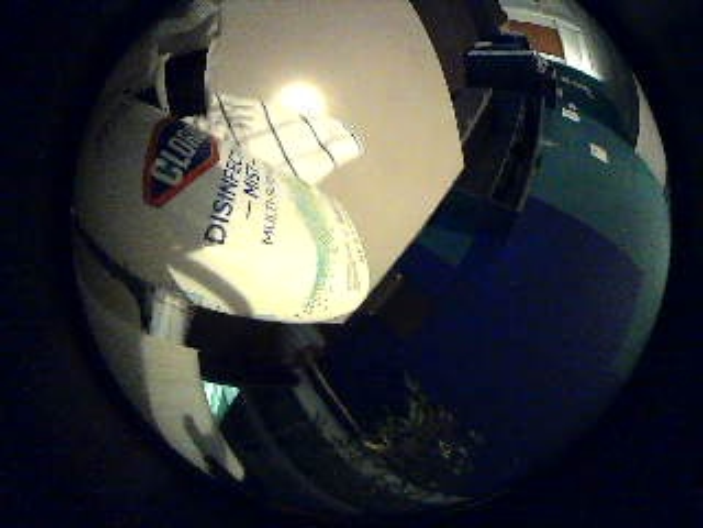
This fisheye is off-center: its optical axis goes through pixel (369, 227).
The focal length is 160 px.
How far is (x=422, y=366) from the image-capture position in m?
1.042

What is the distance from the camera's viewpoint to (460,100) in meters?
1.421

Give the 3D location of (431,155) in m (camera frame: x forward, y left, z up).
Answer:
(0.485, -0.188, 0.210)

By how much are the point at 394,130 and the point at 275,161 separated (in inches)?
11.04

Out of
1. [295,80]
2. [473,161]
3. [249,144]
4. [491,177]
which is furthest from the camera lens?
[473,161]

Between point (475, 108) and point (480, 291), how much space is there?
1658 mm

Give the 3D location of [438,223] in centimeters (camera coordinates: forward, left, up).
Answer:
(149.9, -62.2, -1.5)

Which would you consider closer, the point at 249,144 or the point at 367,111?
the point at 249,144

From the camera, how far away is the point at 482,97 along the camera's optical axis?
1261 millimetres

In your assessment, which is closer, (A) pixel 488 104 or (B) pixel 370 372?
(B) pixel 370 372

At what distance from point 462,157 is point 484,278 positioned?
0.982 metres

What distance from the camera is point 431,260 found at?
4.549 ft

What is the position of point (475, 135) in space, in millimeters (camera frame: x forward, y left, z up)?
(1238, -936, 780)

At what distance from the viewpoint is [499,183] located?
3.170 feet

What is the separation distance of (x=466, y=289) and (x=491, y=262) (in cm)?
28.4

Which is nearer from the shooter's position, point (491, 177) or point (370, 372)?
point (491, 177)

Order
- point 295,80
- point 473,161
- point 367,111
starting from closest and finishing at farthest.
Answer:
point 295,80 < point 367,111 < point 473,161

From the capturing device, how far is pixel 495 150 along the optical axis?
1.103 meters

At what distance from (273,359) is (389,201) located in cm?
192.8

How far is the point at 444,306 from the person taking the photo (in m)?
1.183

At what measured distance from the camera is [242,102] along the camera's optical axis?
0.142 metres

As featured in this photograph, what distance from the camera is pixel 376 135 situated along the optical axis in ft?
1.108

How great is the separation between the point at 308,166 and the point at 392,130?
0.242 metres
